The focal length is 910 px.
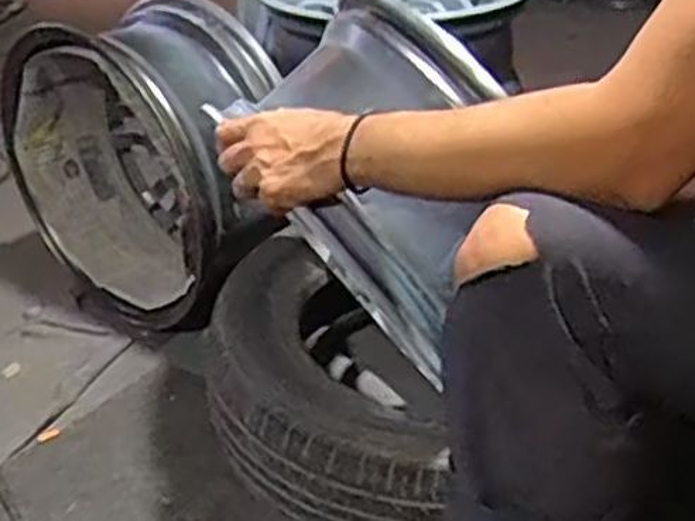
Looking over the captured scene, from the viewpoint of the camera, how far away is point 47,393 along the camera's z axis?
117.6 centimetres

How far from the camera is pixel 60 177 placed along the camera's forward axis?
1344 millimetres

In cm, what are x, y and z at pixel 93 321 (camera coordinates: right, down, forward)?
(-36.2, 8.7, 130.3)

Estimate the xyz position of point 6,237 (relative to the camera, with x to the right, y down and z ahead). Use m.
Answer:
(-0.573, -0.038, 1.528)

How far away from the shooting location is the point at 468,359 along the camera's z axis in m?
0.618

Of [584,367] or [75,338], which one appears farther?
[75,338]

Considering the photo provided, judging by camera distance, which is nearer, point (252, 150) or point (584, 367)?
point (584, 367)

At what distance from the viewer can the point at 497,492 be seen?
0.664 m

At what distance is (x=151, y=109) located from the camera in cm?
106.6

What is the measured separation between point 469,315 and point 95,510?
59.6 centimetres

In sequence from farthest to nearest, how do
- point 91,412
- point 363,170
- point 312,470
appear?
point 91,412, point 312,470, point 363,170

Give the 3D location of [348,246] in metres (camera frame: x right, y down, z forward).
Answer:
(0.001, -0.012, 0.771)

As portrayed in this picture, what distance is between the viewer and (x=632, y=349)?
0.606 metres

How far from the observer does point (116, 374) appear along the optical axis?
1.183 m

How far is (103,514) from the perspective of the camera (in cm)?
100.5

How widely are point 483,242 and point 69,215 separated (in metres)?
0.909

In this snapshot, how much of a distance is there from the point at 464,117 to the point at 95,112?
2.925 ft

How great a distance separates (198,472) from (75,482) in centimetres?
14.1

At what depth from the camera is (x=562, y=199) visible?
0.571 metres

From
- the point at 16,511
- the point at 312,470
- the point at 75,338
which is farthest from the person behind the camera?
the point at 75,338

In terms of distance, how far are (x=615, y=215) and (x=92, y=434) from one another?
0.759m

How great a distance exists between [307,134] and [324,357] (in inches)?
21.02

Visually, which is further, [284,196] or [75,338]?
[75,338]
